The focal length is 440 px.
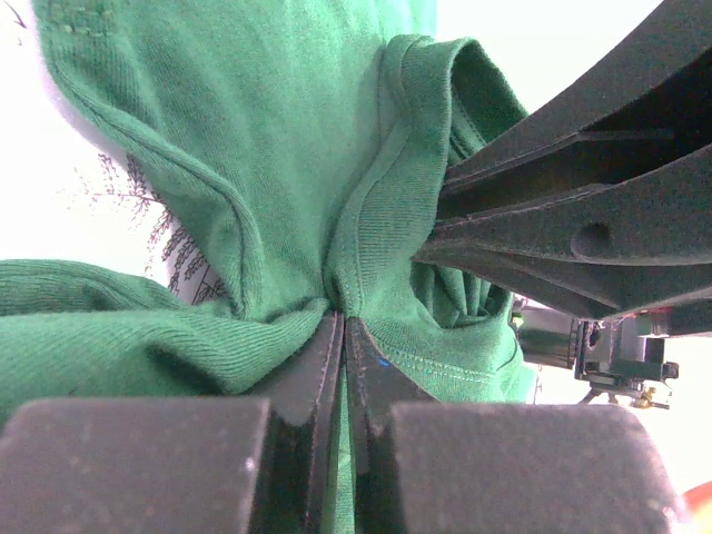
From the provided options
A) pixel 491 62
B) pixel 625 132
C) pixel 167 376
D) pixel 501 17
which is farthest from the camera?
pixel 501 17

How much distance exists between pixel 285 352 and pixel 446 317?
0.111m

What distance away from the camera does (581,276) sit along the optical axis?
135 millimetres

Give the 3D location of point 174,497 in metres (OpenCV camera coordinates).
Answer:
(-0.012, 0.015, 0.029)

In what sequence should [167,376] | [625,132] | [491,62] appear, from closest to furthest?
[167,376] < [625,132] < [491,62]

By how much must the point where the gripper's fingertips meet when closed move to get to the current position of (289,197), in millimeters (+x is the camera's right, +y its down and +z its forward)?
(-15, -39, -23)

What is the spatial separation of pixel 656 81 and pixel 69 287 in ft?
0.417

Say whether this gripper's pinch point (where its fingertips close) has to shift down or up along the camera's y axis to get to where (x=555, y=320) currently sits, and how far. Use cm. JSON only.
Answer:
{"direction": "down", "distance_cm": 3.3}

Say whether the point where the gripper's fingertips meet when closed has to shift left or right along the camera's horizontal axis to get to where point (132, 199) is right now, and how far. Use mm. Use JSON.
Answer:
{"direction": "left", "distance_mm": 42}

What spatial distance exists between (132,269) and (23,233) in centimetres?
2.1

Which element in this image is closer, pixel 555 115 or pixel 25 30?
pixel 25 30

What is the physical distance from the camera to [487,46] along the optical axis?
0.982 ft

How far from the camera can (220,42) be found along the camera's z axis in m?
0.102

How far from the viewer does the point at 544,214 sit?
0.118m

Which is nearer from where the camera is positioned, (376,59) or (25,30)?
(25,30)

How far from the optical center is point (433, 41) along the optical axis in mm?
162

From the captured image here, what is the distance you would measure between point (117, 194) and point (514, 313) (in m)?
0.435

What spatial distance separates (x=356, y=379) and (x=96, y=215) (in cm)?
6.0

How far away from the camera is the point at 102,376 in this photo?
5.7cm

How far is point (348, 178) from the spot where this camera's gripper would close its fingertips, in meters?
0.052

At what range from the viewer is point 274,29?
0.117 m

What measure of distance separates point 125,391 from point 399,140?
0.427 ft

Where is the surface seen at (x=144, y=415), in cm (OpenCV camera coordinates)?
(-1.5, 1.1, 3.3)

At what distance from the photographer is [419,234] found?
148 millimetres

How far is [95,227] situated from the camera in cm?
8.1

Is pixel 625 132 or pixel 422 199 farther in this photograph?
pixel 422 199

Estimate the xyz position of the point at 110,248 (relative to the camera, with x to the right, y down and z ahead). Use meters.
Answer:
(-0.046, -0.004, 0.084)
